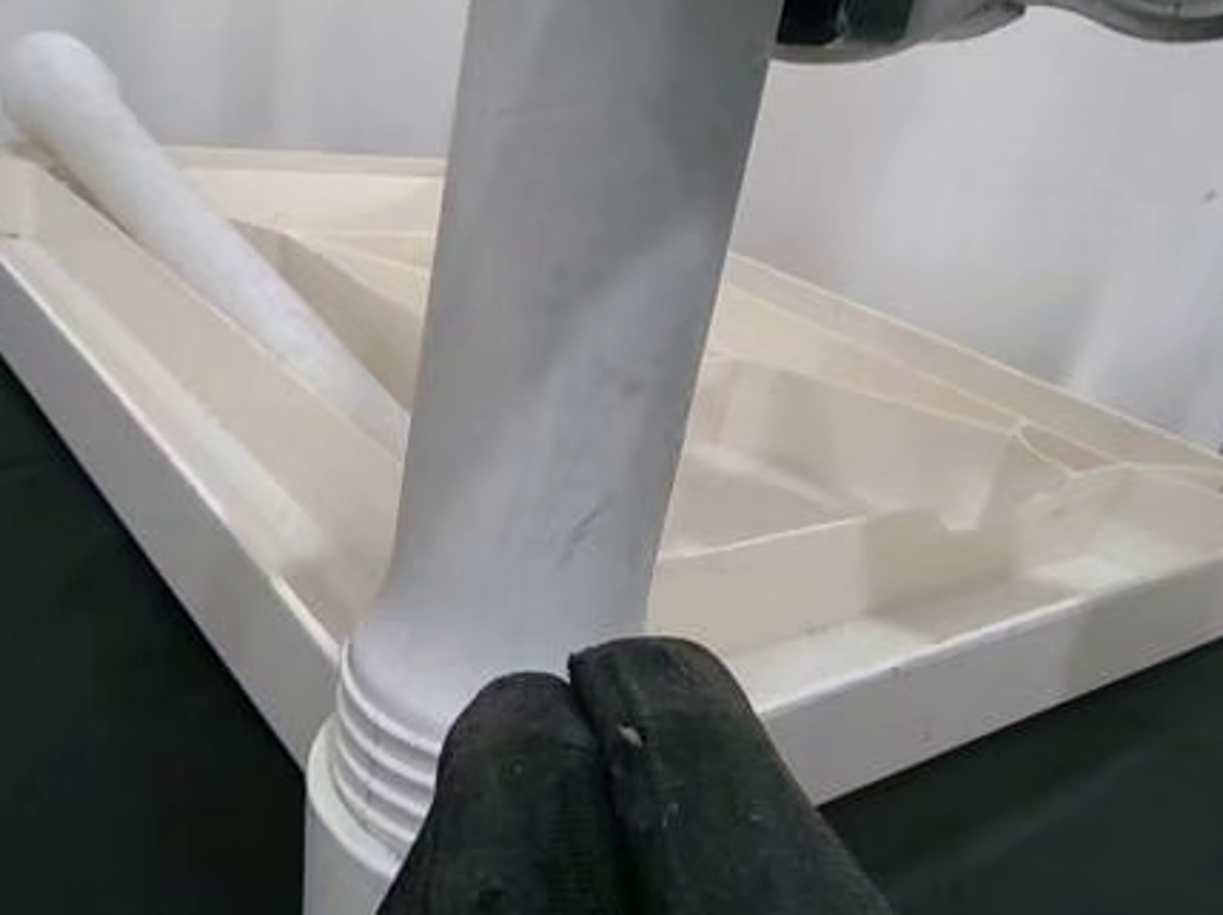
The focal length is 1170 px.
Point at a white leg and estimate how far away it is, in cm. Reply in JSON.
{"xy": [625, 7], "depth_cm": 12.2}
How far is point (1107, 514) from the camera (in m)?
0.380
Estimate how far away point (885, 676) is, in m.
0.231
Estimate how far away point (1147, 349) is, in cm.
90.5
